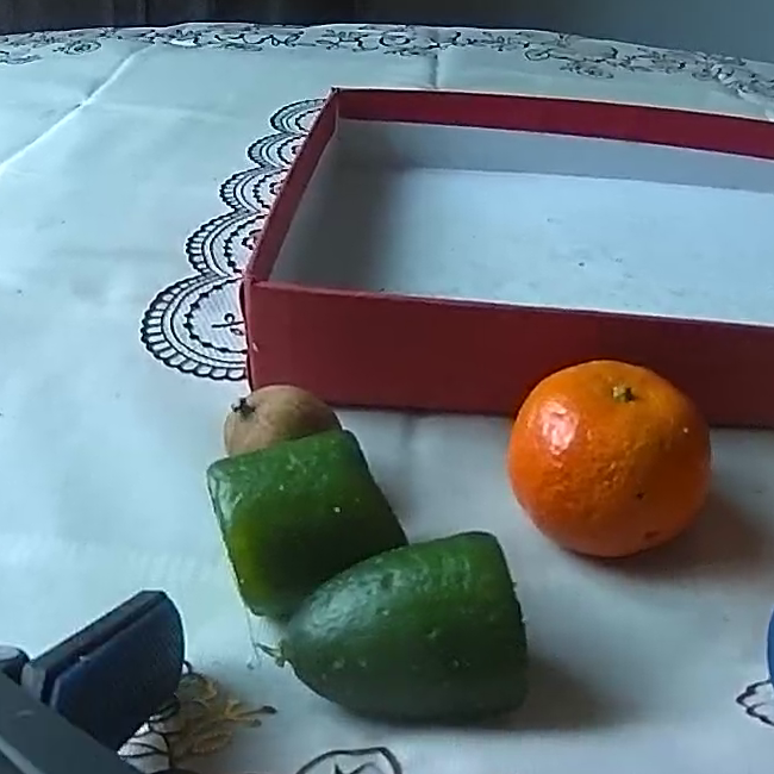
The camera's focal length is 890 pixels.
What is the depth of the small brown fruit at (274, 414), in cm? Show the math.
True size ≈ 2.3 cm
Edges: (222, 428), (323, 402)
Apparent size = √((323 − 222)² + (428 − 402)²) = 104 px
Distance from the camera = focal length × true size ÷ apparent size = 890 × 2.3 ÷ 104 = 19.7 cm
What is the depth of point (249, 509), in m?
0.153
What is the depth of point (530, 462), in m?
0.184
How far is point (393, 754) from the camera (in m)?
0.142
